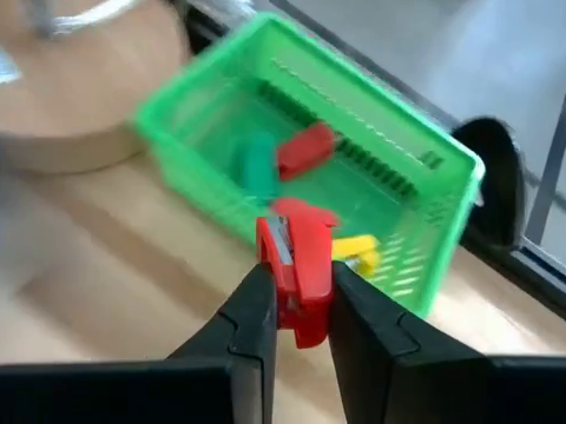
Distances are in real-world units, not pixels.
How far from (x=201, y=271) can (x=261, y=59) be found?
13.2 cm

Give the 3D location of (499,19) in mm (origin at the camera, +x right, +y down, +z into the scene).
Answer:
(1084, -968, 1957)

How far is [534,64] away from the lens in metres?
1.86

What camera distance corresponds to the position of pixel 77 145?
17.9 cm

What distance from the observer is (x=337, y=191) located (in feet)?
0.80

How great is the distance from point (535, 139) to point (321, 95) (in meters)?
1.68

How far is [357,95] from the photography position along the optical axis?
22.0 centimetres

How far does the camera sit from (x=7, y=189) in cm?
18.5

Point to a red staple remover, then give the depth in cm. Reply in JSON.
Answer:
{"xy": [297, 267], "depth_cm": 9.4}

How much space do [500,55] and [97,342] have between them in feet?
6.92

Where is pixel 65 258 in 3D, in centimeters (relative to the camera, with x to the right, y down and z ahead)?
(-10.5, 2.3, 17.9)

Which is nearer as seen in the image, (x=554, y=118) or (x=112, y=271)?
(x=112, y=271)

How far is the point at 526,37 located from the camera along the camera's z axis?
194.9 cm

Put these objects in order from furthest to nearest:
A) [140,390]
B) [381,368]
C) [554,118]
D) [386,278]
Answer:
[554,118] → [386,278] → [381,368] → [140,390]

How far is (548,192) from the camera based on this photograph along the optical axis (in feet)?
4.70

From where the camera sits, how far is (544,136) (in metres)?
1.60

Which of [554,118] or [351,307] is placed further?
[554,118]

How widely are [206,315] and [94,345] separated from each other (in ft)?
0.17
